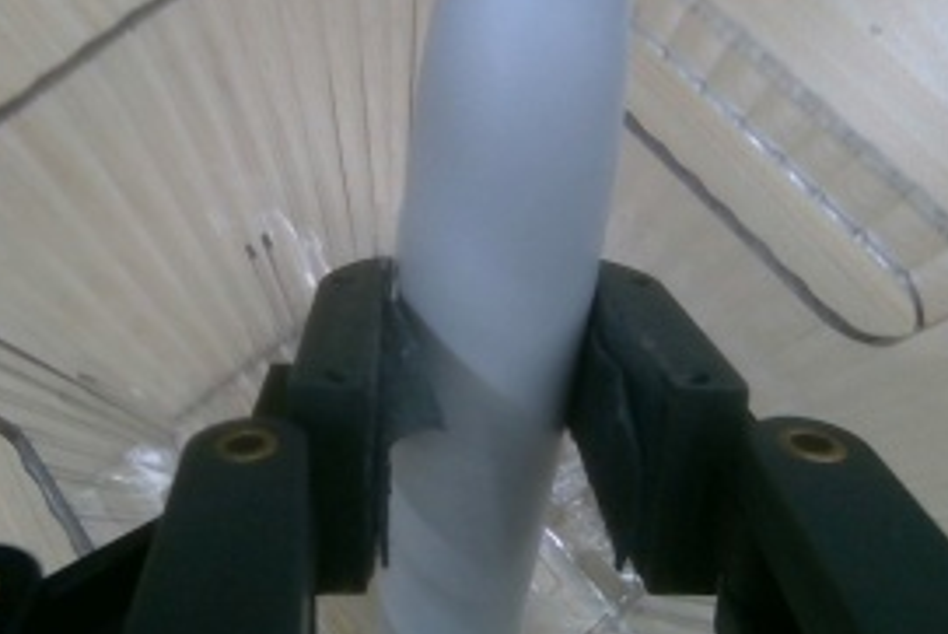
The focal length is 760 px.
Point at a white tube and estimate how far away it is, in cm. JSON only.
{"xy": [519, 113], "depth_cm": 7.9}
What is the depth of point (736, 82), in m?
0.217
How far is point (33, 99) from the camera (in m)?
0.207
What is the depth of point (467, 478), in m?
0.093
